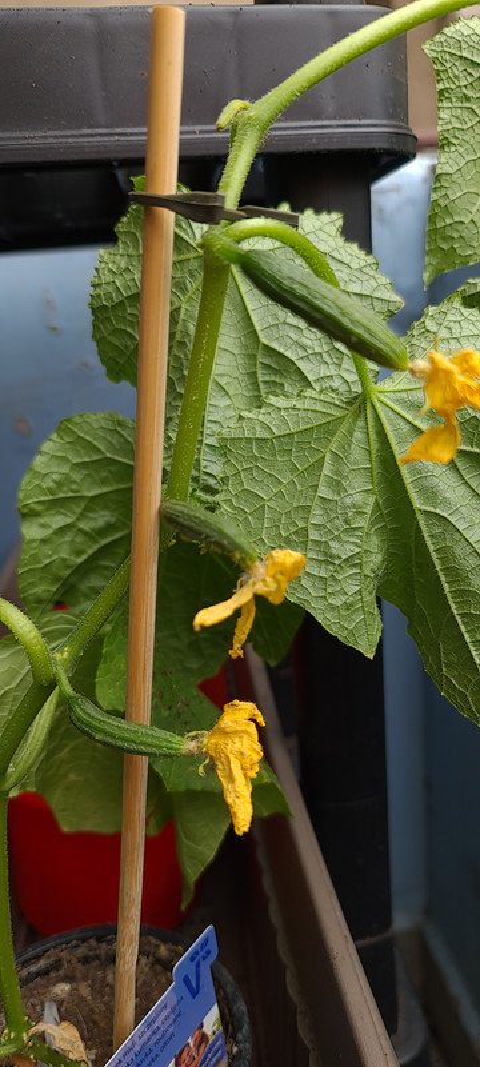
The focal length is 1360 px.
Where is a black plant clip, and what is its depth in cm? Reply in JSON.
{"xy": [208, 207], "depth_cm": 37.8}
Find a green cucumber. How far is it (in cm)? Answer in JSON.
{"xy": [318, 303], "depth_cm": 36.7}
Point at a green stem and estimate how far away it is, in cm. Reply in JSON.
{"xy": [198, 376], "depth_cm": 40.6}
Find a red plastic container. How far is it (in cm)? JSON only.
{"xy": [88, 866], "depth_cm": 68.1}
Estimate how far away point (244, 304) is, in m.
0.524
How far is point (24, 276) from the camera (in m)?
0.876
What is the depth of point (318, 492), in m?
0.475
